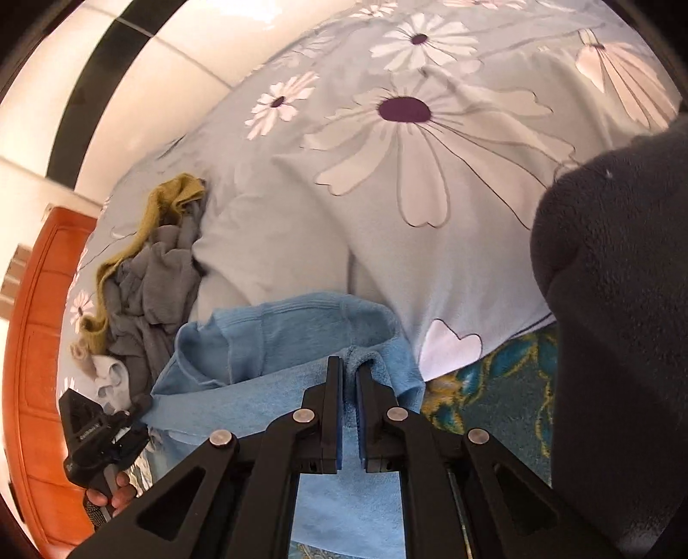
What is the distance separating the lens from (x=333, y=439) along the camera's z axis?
0.073 metres

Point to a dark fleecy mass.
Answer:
(619, 301)

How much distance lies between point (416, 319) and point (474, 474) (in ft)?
0.318

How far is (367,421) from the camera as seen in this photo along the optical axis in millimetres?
79

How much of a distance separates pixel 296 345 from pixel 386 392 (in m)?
0.081

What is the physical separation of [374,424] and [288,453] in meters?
0.030

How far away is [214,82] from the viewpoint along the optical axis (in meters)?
0.774

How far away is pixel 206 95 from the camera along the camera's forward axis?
0.809m

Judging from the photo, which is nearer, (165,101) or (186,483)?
(186,483)

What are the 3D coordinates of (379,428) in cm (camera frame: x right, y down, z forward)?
(1.2, 4.4, 7.7)

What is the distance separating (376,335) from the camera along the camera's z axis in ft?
0.471

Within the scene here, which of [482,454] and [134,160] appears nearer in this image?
[482,454]

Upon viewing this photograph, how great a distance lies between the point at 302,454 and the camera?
0.068 metres

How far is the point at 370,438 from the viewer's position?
0.073 m

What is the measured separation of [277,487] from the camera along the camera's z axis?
0.050m

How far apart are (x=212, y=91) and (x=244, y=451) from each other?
1.298m

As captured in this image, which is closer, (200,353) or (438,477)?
(438,477)

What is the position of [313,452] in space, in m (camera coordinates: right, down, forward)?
(-0.008, 0.048, 0.069)
